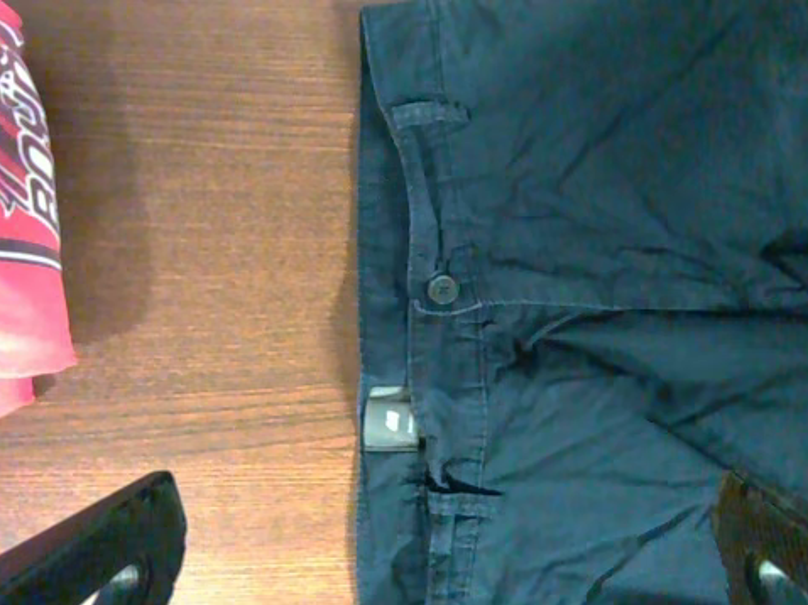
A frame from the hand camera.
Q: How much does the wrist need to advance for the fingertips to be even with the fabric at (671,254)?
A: It's 23.2 centimeters.
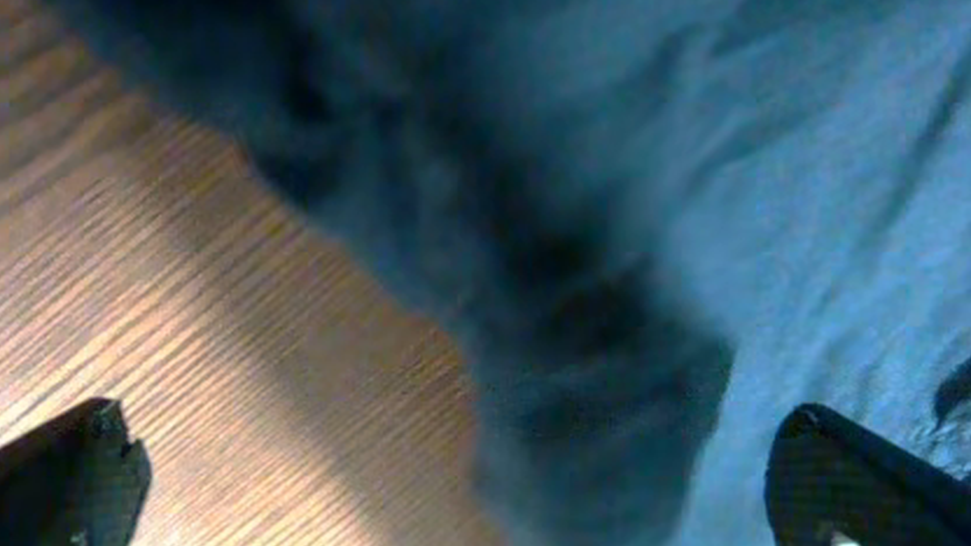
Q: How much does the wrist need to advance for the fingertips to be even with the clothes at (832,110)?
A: It's 6.1 centimeters.
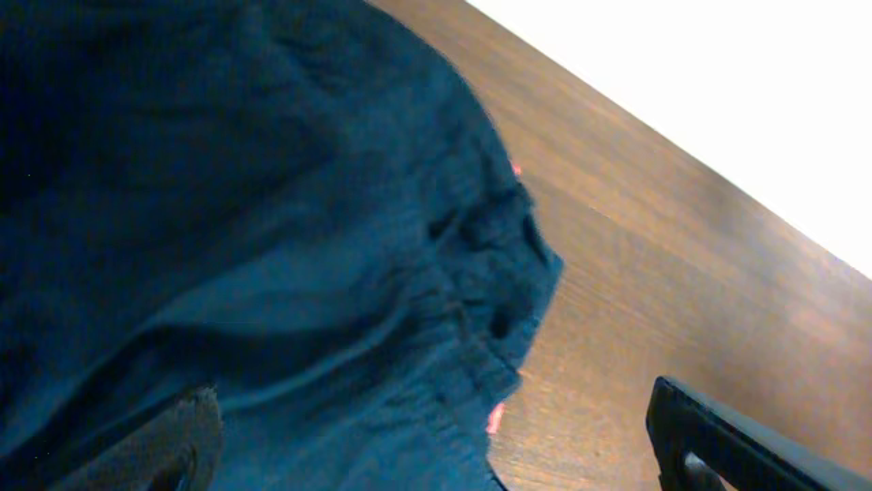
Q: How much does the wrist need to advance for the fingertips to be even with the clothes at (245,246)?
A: It's 7.3 centimeters.
